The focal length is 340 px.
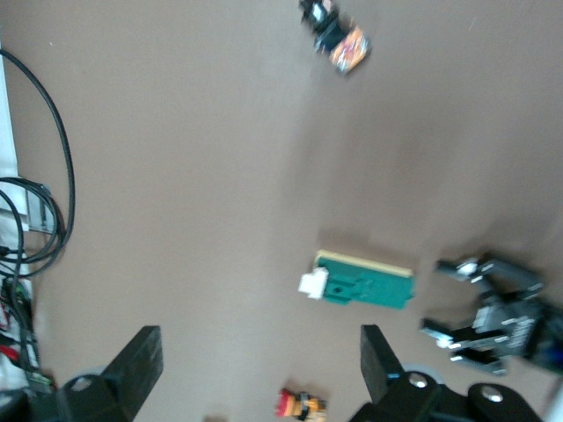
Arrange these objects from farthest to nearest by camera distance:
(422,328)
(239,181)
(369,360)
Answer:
(422,328) > (239,181) > (369,360)

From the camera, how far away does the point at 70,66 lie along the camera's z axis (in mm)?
384

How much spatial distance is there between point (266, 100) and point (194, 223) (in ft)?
0.598

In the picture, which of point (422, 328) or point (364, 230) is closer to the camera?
point (364, 230)

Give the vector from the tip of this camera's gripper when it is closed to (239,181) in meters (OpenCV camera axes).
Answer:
(-0.042, -0.097, 0.247)

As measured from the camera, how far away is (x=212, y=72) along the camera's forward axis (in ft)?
1.198

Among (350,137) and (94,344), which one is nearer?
(350,137)

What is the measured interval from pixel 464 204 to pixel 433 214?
35 mm

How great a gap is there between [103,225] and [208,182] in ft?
0.561

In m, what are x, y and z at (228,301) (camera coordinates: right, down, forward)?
(-0.079, 0.127, 0.485)

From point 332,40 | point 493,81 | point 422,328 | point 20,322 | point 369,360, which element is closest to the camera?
point 369,360

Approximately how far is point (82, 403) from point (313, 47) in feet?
1.120

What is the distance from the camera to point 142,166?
42.1 centimetres

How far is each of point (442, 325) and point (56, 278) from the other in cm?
56.6

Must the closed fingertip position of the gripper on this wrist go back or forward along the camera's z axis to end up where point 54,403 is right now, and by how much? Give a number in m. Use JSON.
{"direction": "back", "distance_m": 0.064}

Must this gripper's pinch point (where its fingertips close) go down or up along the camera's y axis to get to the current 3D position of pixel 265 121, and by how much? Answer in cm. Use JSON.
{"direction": "up", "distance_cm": 16.0}

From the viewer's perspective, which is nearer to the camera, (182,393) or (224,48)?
(224,48)

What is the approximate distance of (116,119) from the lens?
40.1 centimetres

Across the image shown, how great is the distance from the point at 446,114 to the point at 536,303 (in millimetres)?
244

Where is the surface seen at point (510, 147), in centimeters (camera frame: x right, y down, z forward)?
(23.8, -6.8, 35.4)

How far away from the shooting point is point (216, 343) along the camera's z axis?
0.522 m

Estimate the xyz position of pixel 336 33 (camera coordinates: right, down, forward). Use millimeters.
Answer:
(48, -163, 309)

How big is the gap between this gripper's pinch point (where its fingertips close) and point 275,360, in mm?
393

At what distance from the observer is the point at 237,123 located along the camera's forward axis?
38.3cm

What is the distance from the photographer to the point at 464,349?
440mm

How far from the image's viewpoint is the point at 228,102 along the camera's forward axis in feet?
1.232

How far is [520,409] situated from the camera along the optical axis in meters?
0.091
